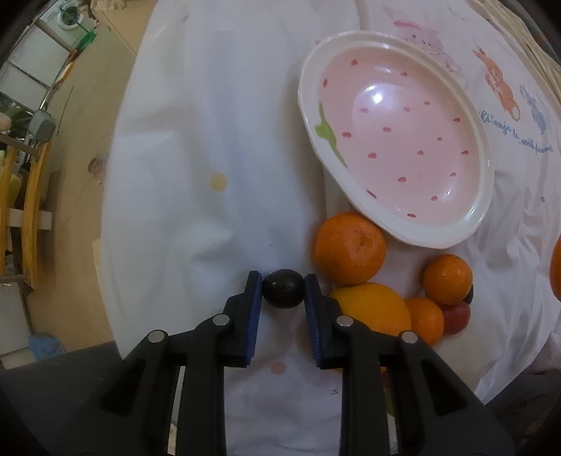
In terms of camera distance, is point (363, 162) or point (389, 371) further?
point (363, 162)

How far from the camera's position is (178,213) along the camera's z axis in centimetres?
11.9

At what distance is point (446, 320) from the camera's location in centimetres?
11.7

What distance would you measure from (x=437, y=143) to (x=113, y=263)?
0.287 metres

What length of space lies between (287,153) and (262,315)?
0.341 ft

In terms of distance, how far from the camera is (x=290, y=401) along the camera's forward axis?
11.1cm

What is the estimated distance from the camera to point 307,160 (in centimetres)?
13.7

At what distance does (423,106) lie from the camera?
0.152m

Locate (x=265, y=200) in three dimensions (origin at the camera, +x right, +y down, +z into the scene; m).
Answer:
(-0.010, -0.015, 0.131)

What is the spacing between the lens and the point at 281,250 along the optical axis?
132mm

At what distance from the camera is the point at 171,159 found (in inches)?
4.71

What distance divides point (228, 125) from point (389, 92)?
0.480 ft

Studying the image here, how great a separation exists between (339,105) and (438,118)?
0.364 feet

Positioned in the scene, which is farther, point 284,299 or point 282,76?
point 282,76

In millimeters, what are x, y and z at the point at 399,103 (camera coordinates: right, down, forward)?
(107, -110, 152)

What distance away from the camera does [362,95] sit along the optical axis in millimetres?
149

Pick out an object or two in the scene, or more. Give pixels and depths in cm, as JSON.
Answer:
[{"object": "red tomato", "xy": [456, 317], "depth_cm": 11.5}, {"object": "larger orange", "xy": [375, 309], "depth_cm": 10.1}, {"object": "small dark plum", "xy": [283, 288], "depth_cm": 11.3}, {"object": "white sheet", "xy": [196, 147], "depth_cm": 11.7}, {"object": "mandarin", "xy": [350, 247], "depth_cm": 11.3}]

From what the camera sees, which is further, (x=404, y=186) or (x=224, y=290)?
(x=404, y=186)
